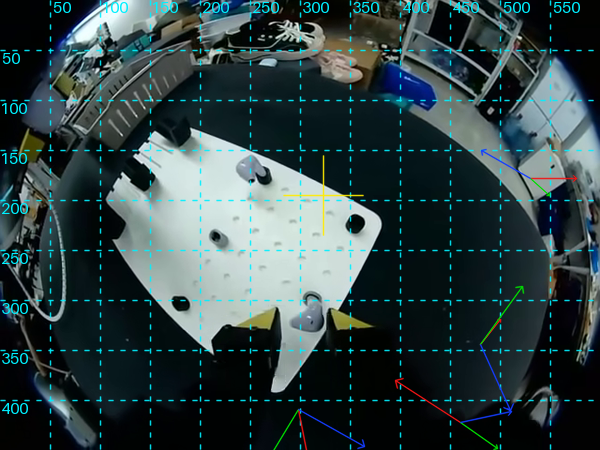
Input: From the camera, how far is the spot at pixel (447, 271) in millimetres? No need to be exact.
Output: 141 mm
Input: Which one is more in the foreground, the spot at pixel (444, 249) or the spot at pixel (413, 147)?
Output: the spot at pixel (444, 249)
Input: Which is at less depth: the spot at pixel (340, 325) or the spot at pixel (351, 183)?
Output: the spot at pixel (340, 325)
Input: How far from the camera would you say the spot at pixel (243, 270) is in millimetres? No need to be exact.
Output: 137 mm
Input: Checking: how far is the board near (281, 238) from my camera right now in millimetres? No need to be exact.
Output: 143 mm
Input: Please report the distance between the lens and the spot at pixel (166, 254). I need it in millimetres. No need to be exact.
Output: 140 mm
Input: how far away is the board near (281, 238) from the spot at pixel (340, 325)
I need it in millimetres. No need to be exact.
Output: 76 mm
